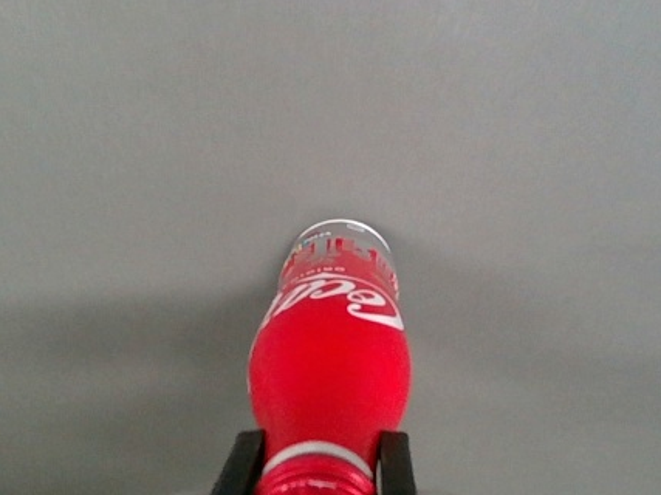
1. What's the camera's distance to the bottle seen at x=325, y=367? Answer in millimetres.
156 mm
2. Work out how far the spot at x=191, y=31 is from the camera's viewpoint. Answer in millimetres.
269 mm
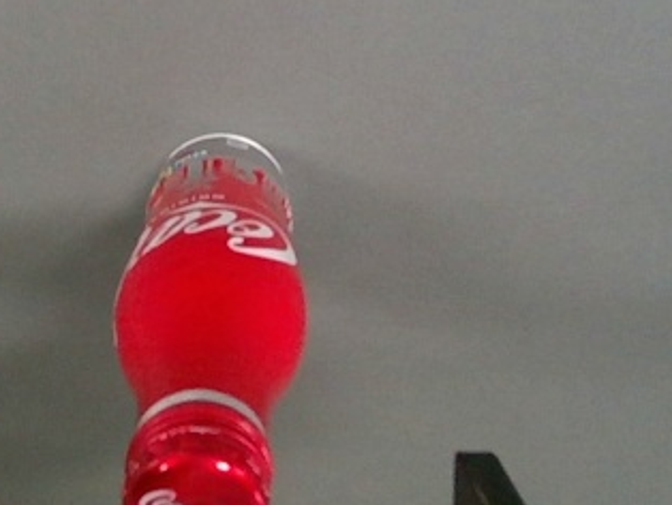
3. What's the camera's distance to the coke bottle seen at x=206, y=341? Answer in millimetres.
190 mm
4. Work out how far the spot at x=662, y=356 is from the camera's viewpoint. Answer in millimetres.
374 mm
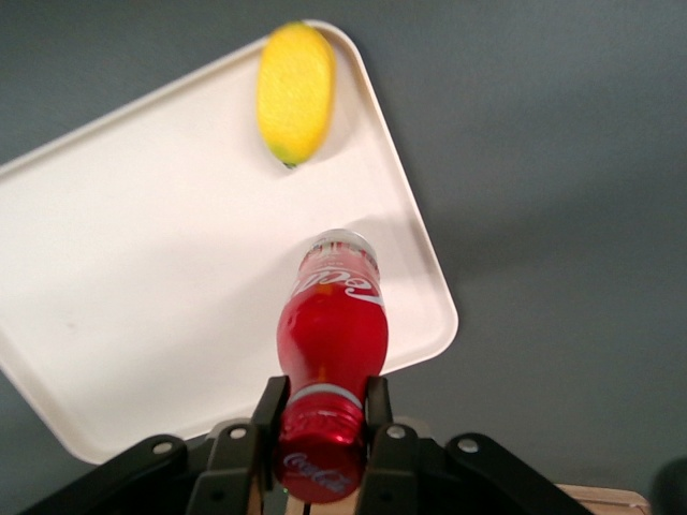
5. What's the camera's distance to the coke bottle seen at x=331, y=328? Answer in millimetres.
176 mm
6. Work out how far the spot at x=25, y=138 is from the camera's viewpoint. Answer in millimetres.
289 mm
